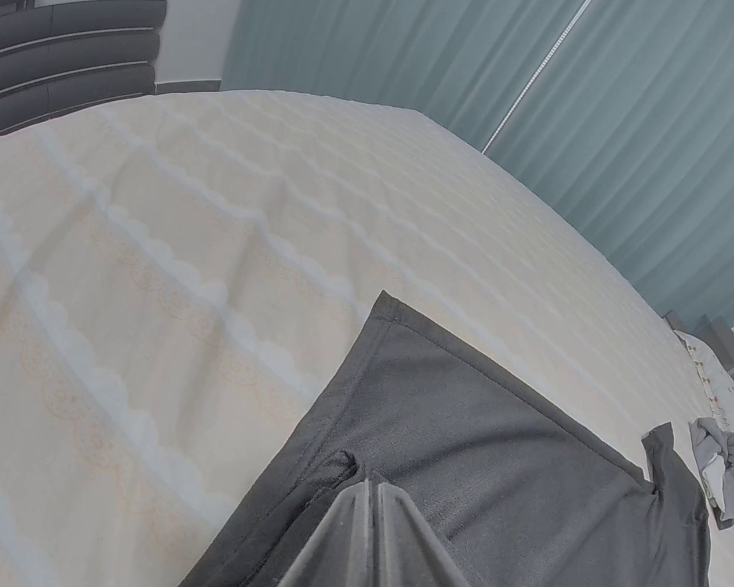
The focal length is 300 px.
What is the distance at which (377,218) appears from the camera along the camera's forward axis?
0.320 metres

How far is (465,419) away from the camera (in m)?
0.180

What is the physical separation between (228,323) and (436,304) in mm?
169

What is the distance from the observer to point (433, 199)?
0.436m

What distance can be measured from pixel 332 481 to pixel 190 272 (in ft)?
0.488

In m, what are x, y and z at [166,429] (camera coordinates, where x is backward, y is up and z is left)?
(-0.111, -0.058, 0.091)

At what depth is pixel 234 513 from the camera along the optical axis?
0.326 ft

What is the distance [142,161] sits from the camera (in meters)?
0.232

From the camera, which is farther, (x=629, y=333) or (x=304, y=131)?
(x=629, y=333)

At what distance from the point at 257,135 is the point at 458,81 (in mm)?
1251

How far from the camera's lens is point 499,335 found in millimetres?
271

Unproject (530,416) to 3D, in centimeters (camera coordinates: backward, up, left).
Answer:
(-20.6, -9.4, -13.0)

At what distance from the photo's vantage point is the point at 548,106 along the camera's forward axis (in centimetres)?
106.8

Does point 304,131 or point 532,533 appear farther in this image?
point 304,131

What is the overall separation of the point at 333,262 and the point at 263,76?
76.34 inches

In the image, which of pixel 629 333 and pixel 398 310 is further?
pixel 629 333

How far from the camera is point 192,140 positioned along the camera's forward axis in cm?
29.0

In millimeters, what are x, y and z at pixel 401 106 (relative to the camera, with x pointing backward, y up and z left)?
(-1359, 915, -162)

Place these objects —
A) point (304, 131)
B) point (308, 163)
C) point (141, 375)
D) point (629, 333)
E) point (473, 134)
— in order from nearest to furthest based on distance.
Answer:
point (141, 375), point (308, 163), point (304, 131), point (629, 333), point (473, 134)

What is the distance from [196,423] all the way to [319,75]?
1.817 m

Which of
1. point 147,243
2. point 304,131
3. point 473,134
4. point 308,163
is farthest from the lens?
point 473,134

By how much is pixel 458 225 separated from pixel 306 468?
0.370 m

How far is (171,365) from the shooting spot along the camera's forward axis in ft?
0.432
